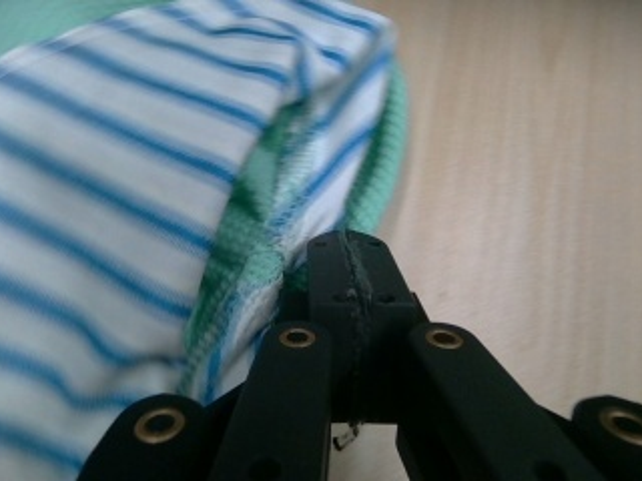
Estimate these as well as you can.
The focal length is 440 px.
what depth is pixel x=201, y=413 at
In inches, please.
Around 2.3 in
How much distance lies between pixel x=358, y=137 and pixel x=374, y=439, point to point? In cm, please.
Around 7.2 cm
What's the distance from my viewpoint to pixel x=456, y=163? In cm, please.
Around 14.2 cm
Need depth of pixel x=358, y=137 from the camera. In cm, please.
Around 11.4 cm
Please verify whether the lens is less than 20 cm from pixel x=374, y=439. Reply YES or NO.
YES
